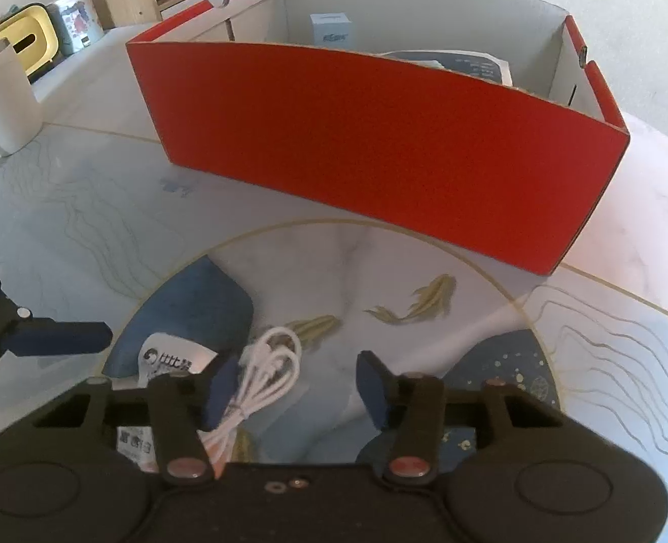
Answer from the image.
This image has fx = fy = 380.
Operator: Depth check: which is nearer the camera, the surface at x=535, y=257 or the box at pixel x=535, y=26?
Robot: Closer: the surface at x=535, y=257
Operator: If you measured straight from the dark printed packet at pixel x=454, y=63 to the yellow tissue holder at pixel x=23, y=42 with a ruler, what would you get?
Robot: Somewhere around 0.681 metres.
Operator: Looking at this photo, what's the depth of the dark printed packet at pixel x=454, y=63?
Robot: Close to 0.225 metres.
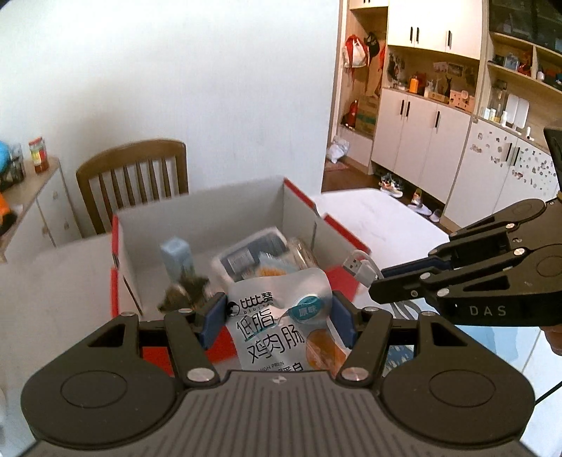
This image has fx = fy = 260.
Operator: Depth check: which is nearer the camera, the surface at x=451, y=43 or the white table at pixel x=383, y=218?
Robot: Closer: the white table at pixel x=383, y=218
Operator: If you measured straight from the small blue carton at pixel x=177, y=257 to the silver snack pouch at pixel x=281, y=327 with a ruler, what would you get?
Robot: Somewhere around 0.234 metres.
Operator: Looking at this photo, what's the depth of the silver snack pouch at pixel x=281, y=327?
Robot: Close to 0.134 metres.
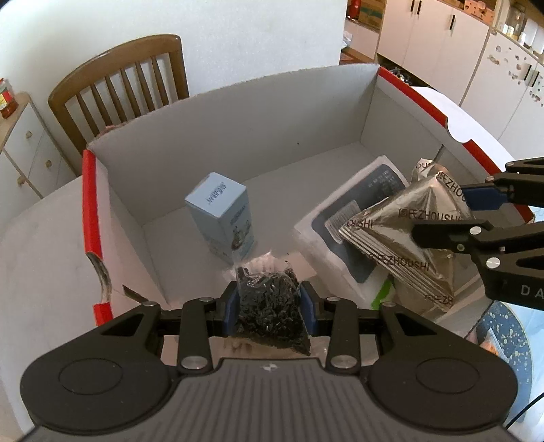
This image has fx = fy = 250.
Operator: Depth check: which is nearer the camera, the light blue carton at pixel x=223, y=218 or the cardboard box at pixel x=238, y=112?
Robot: Closer: the light blue carton
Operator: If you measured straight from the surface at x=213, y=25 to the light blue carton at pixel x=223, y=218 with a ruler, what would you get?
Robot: Somewhere around 0.871 metres.
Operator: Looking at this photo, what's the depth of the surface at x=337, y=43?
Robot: Close to 0.920 metres.
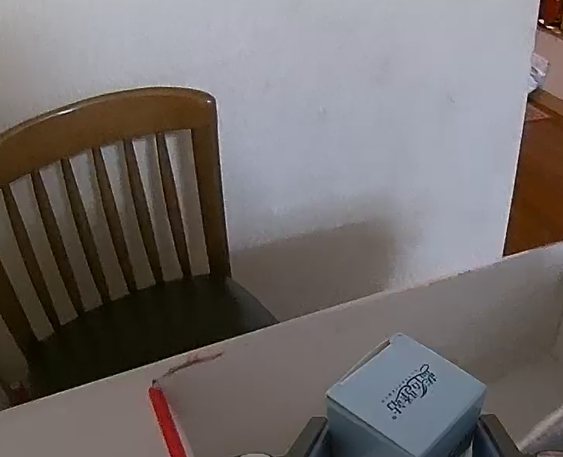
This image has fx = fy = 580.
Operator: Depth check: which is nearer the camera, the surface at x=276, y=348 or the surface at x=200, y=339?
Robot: Closer: the surface at x=276, y=348
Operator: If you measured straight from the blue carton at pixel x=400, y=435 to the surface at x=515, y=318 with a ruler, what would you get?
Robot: Somewhere around 0.262 metres.
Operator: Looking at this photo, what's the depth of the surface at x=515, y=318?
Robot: Close to 0.347 metres.
